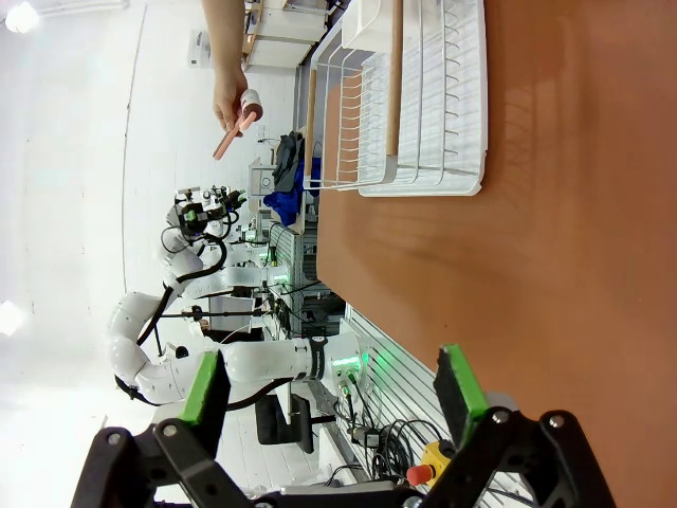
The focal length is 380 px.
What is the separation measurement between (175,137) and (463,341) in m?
3.797

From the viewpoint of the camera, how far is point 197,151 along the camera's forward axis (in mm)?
3653

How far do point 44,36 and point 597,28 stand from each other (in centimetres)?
485.8

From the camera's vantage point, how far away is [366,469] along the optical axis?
101.1cm

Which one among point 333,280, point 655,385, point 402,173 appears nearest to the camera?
point 655,385

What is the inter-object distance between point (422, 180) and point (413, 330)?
271 millimetres

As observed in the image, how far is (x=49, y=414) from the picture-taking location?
265.5 centimetres

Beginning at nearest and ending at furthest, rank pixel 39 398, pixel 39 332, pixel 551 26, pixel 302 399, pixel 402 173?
pixel 551 26
pixel 402 173
pixel 302 399
pixel 39 398
pixel 39 332

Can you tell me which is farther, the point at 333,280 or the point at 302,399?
the point at 302,399

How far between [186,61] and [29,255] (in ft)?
8.764

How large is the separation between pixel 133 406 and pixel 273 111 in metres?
3.340

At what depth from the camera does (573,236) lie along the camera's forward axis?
0.346 m

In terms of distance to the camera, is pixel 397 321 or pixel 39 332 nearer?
pixel 397 321

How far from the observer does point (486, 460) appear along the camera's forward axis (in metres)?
0.081

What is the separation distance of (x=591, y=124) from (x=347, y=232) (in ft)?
2.556

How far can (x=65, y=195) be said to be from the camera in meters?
3.203

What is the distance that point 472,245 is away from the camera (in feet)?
1.707

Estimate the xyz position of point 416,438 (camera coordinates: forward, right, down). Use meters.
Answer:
(0.801, 0.176, 0.405)

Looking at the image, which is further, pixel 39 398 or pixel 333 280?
pixel 39 398

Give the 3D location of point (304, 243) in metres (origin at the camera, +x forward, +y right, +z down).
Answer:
(1.980, -0.182, -0.091)

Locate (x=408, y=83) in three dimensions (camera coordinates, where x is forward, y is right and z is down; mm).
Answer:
(689, 137, -350)

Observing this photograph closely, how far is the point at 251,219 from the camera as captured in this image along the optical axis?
3044 millimetres

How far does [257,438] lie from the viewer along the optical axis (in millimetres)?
2760
